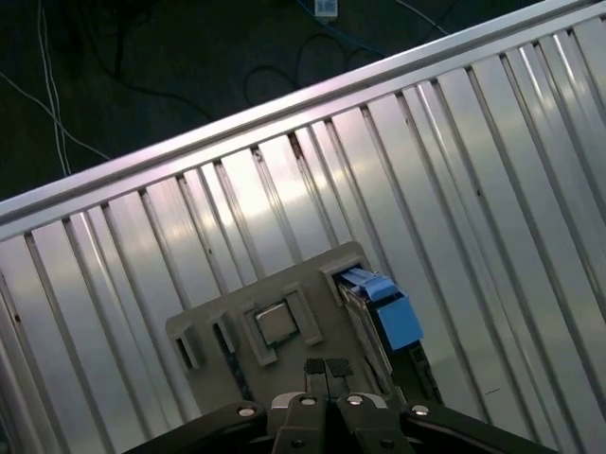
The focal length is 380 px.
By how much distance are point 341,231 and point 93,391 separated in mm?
291

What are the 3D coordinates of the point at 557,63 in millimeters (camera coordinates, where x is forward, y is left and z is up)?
(395, -273, 178)

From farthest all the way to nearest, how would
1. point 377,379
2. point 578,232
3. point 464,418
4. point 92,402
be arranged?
point 578,232 > point 92,402 > point 377,379 > point 464,418

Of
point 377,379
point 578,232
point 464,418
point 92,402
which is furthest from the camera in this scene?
point 578,232

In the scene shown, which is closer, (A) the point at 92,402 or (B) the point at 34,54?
(A) the point at 92,402

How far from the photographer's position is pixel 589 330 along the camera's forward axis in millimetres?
385

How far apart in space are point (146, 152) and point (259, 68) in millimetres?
950

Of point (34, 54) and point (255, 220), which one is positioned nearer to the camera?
point (255, 220)

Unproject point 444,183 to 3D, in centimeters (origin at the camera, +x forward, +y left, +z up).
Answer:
(38.6, -14.8, 4.9)

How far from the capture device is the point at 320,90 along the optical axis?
0.381 meters

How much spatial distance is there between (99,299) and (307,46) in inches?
43.59

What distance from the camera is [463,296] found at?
38.2 centimetres

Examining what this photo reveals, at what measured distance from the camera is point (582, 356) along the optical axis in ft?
1.261

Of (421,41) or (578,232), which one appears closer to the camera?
(578,232)

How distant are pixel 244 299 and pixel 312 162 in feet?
0.500

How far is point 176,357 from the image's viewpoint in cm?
34.1

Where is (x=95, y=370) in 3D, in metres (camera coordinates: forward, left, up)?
(0.366, 0.202, -0.137)

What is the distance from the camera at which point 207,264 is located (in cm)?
37.4

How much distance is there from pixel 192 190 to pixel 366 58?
106.6 cm

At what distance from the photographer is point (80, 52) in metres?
1.185

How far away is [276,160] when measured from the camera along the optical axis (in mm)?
380

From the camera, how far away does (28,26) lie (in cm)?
117.8

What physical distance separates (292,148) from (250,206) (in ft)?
0.237
